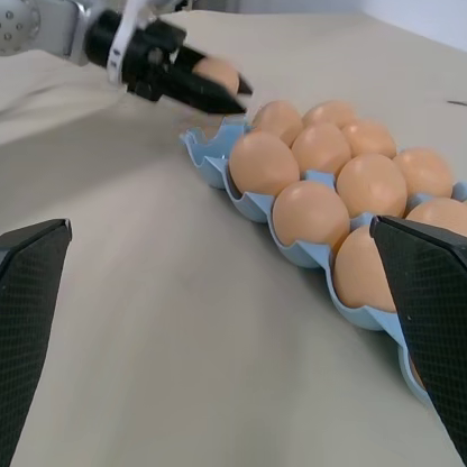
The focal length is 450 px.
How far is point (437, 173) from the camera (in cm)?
29.1
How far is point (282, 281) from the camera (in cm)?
25.1
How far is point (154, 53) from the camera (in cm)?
34.6
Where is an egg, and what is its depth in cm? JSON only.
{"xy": [371, 183], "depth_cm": 26.4}
